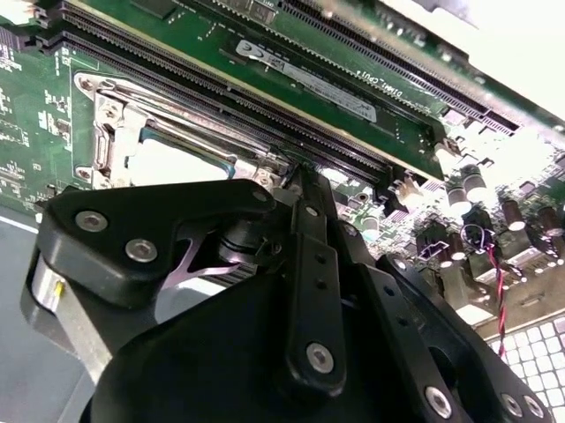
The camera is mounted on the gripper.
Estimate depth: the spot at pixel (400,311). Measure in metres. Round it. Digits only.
0.09
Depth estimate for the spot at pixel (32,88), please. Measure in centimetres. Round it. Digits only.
15
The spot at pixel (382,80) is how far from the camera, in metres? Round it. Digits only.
0.12
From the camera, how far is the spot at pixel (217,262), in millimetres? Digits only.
112
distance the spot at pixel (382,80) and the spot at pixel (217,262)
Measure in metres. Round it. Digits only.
0.08
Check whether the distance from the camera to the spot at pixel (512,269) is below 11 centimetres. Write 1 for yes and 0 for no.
0
